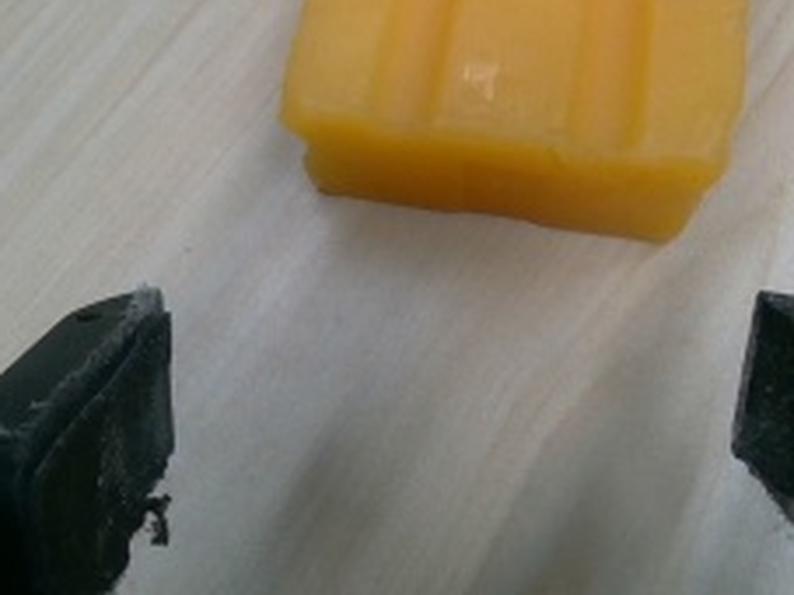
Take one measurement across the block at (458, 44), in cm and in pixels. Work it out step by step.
Physical span ≈ 7.1 cm
Opposite edges: (293, 38), (747, 56)
Apparent span = √((747 - 293)² + (56 - 38)²) = 454 px
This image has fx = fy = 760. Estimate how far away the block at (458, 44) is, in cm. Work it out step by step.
Depth = focal length · physical span / apparent span = 760 · 7.1 / 454 = 11.9 cm
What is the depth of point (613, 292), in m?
0.14
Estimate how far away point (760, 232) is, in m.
0.14
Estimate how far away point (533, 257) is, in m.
0.14
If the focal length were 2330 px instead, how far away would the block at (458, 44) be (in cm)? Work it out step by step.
Depth = focal length · physical span / apparent span = 2330 · 7.1 / 454 = 36.4 cm
